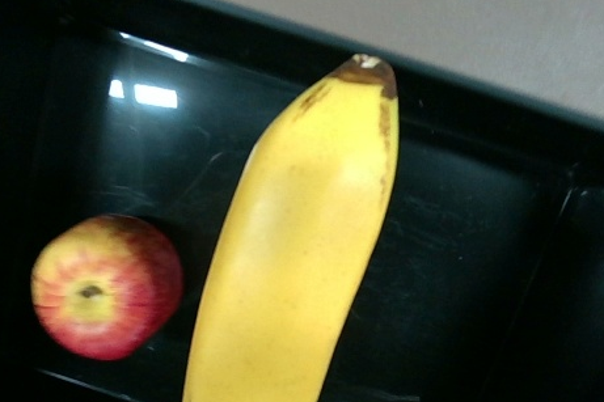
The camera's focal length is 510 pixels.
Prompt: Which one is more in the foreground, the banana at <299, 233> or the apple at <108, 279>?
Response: the banana

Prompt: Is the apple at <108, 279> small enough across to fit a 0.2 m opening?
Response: yes

